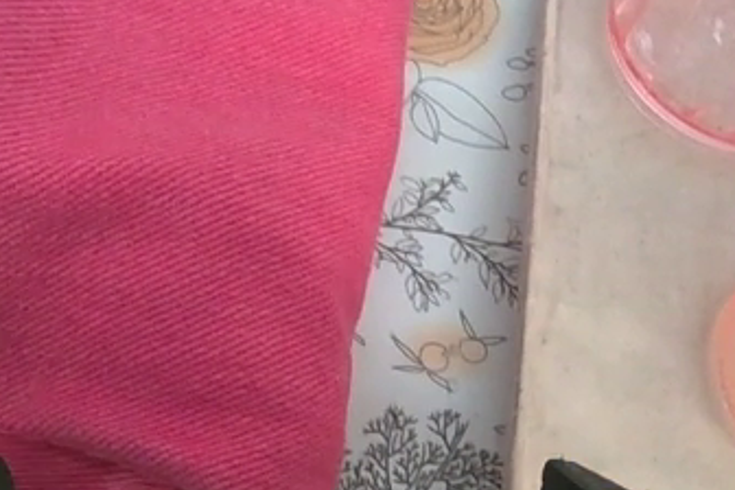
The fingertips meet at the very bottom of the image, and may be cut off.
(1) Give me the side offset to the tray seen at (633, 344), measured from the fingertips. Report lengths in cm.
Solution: 8.0 cm to the right or so.
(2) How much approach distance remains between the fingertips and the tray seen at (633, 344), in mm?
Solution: I'd say 45 mm.
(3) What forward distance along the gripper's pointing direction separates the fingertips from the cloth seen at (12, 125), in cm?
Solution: 3.4 cm forward.
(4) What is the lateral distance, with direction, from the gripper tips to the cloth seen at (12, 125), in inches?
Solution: For the cloth seen at (12, 125): 1.6 in to the left.
